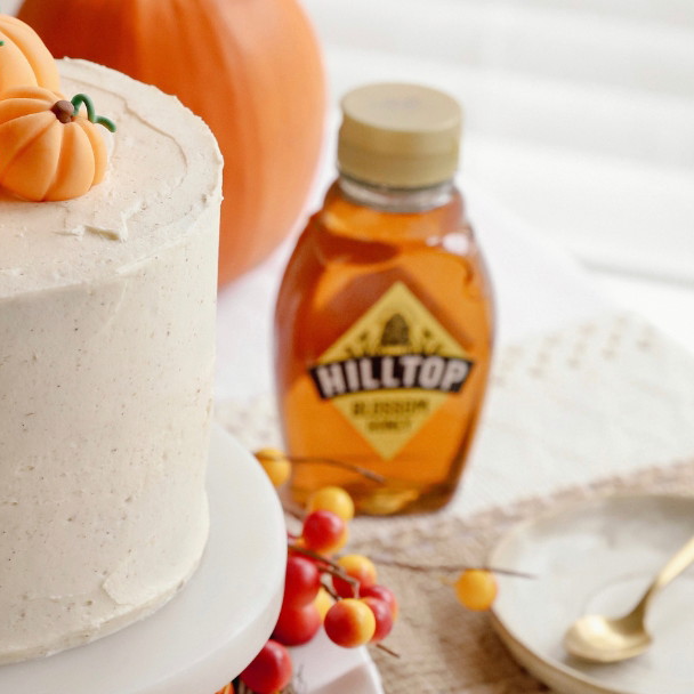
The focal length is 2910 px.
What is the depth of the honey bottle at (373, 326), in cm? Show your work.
Opposite edges: (383, 82), (383, 516)
Actual size ≈ 15.1 cm
Size in pixels = 516 - 82 = 434 px
Depth = focal length × actual size / size in pixels = 2910 × 15.1 / 434 = 101.2 cm
